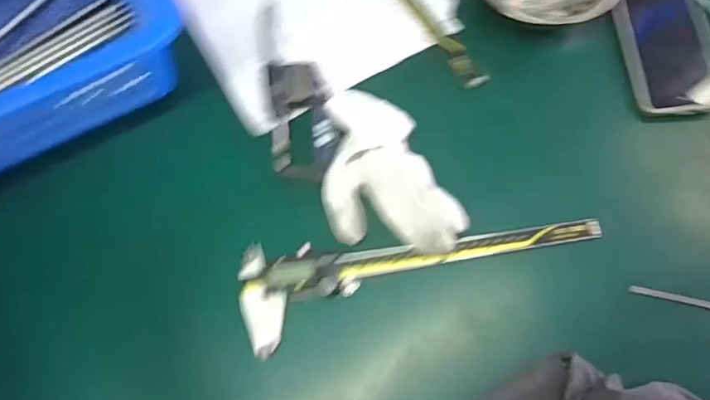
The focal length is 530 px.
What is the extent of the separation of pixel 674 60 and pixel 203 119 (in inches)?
17.76

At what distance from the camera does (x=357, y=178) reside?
435 mm

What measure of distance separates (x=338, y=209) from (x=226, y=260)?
12.5 cm

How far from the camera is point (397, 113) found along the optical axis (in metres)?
0.454

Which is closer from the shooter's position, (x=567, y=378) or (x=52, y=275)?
(x=567, y=378)

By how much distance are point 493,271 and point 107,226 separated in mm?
360

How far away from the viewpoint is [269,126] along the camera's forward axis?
0.461 meters

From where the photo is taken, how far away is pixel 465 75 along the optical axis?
0.473m

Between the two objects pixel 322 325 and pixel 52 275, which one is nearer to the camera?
pixel 52 275

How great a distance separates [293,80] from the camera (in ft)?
1.522

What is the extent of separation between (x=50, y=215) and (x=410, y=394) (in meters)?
0.355

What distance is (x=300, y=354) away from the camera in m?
0.506

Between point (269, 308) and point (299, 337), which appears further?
point (299, 337)

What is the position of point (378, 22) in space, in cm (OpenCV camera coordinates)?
(2.3, -16.7, 49.6)

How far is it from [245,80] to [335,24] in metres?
0.101

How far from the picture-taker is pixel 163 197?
1.593 feet

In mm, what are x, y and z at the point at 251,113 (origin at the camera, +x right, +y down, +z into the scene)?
(-88, -75, 467)

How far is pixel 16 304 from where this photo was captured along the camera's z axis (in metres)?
0.416

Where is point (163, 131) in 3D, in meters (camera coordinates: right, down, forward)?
(-0.170, -0.062, 0.495)

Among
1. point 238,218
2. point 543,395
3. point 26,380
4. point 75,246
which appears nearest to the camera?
point 543,395

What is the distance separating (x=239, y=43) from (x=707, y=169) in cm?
43.2

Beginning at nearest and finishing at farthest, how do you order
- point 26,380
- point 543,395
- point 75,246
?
point 543,395
point 26,380
point 75,246

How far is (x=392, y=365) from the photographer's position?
1.717ft
